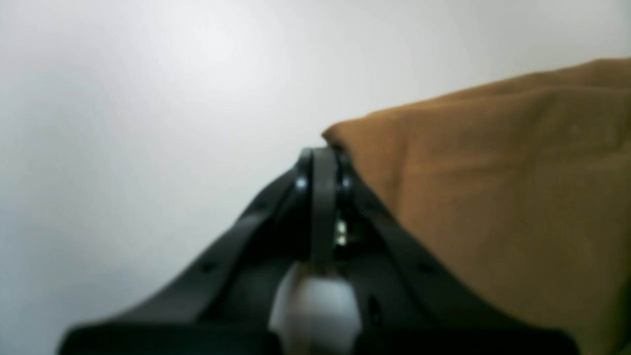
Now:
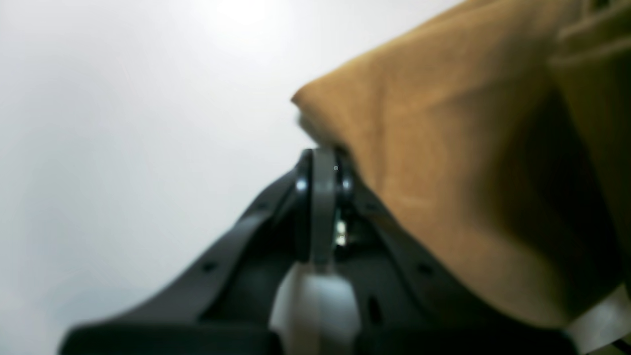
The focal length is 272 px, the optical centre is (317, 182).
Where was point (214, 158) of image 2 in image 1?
[81, 278]
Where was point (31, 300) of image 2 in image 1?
out of view
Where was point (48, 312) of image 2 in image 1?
out of view
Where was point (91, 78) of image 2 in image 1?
out of view
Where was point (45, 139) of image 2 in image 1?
out of view
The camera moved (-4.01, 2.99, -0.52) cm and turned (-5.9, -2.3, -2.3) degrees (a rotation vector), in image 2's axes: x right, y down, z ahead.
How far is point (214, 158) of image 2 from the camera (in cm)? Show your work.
In image 1: (81, 278)
Lens distortion: small
Corrected for the turn = (81, 278) rotated by (5.9, 2.3, 2.3) degrees = (103, 236)
Shift in x = 103 - 214 = -111 px
Pixels from centre = 103 - 317 = -214 px
Depth = (focal length × move right - pixels from centre × move ahead) / shift = (272 × (-4.01) - (-214) × (-0.52)) / (-111) = (-1090.72 - 111.28) / (-111) = -1202 / (-111) = 10.8 cm
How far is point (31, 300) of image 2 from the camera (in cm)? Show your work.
In image 1: out of view, so can't triangulate
Depth ≈ 11.1 cm
